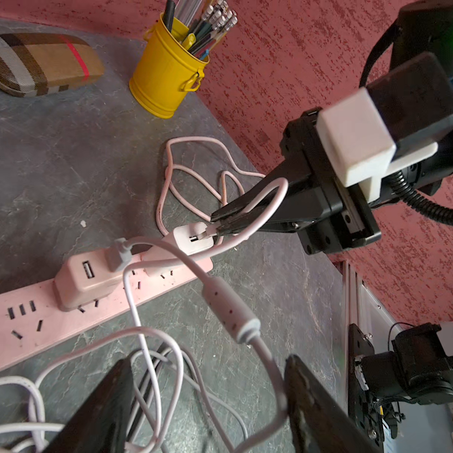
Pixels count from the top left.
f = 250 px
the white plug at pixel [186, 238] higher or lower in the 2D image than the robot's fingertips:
higher
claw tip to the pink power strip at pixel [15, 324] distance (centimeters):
15.2
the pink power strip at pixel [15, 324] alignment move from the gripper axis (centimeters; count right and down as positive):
-13.1, 4.7
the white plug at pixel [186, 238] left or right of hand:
left
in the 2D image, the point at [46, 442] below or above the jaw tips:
below
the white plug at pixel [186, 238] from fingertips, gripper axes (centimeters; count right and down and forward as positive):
-1.9, 2.6, 13.8
